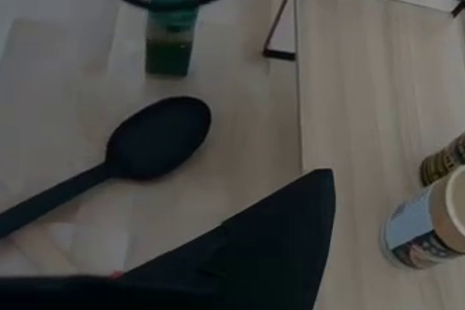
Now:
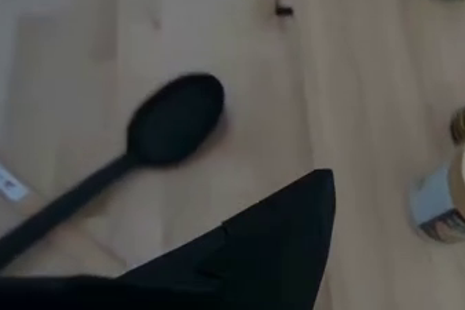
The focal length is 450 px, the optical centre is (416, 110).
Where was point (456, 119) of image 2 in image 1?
[426, 165]
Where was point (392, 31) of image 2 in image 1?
[378, 83]
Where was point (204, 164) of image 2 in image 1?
[179, 183]
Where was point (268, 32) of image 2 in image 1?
[254, 70]
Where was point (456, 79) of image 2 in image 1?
[427, 131]
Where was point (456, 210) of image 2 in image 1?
[433, 231]
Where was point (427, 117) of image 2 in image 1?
[401, 160]
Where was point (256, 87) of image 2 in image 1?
[237, 118]
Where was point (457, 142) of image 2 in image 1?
[425, 184]
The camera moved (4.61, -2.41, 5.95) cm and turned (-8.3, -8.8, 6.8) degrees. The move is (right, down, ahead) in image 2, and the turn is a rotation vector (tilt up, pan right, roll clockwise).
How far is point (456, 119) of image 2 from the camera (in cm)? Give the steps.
In image 1: (426, 165)
Lens distortion: small
Corrected for the turn = (426, 165) rotated by (8.3, 8.8, -6.8) degrees = (498, 94)
Disparity in x = 498 - 456 = 42 px
Pixels from centre = 498 - 416 = 82 px
Depth = (focal length × move right - pixels from centre × move ahead) / disparity = (450 × 4.61 - 82 × 5.95) / 42 = (2074.5 - 487.9) / 42 = 1586.6 / 42 = 37.8 cm
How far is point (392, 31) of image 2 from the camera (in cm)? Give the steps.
In image 1: (378, 83)
Lens distortion: small
Corrected for the turn = (378, 83) rotated by (8.3, 8.8, -6.8) degrees = (440, 17)
Disparity in x = 440 - 392 = 48 px
Pixels from centre = 440 - 416 = 24 px
Depth = (focal length × move right - pixels from centre × move ahead) / disparity = (450 × 4.61 - 24 × 5.95) / 48 = (2074.5 - 142.8) / 48 = 1931.7 / 48 = 40.2 cm
